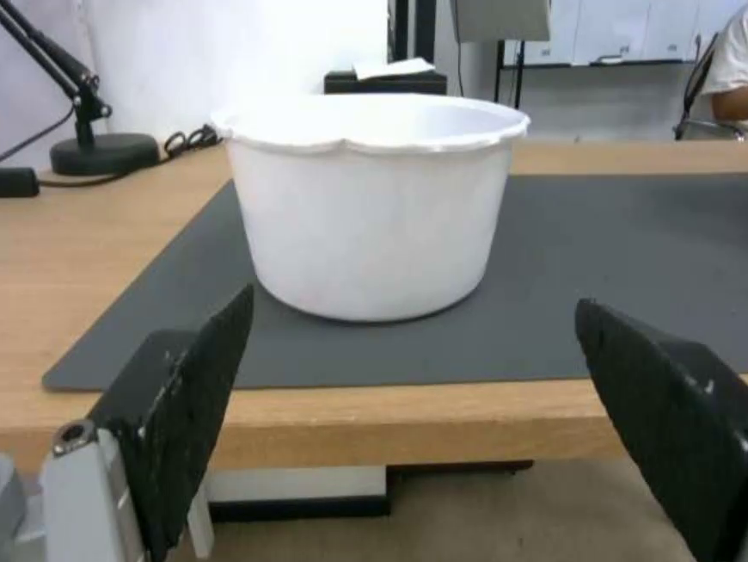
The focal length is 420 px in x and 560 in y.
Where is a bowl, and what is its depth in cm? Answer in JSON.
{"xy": [373, 207], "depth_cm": 23.2}
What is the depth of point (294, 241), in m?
0.25
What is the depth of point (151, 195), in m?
0.51
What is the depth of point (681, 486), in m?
0.09
